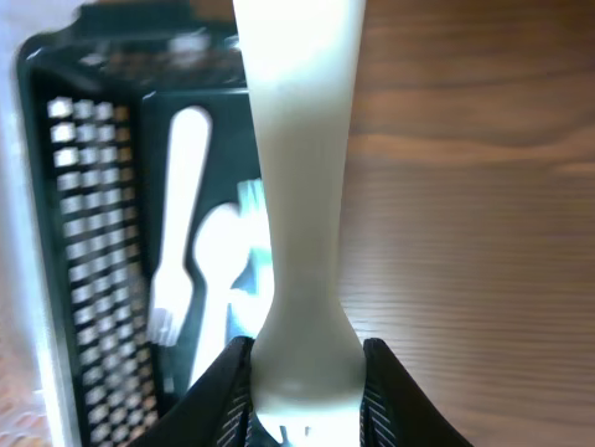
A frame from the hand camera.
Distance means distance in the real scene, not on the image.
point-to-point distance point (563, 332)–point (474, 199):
4 inches
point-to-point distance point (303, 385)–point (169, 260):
8 inches
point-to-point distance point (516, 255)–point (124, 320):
10 inches
